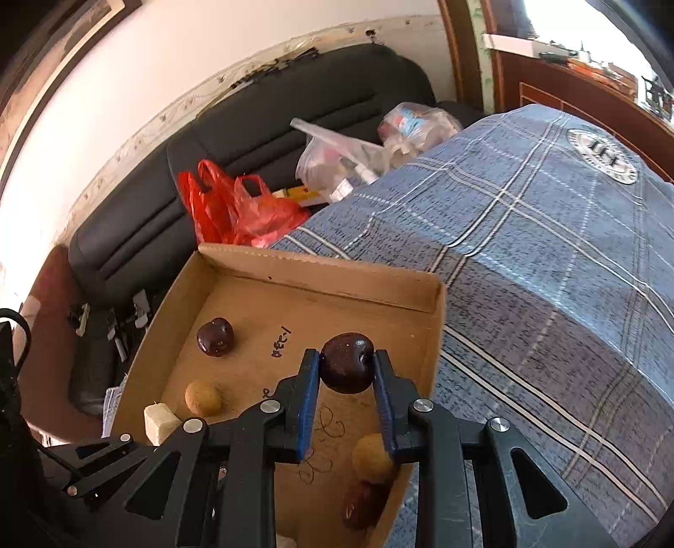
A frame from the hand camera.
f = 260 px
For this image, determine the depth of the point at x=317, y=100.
73.1 centimetres
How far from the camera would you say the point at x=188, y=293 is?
19.9 centimetres
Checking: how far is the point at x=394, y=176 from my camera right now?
24.7 centimetres
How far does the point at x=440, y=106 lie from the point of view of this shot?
80.2 centimetres
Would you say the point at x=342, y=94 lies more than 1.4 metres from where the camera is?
Nope
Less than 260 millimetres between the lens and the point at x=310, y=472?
Yep
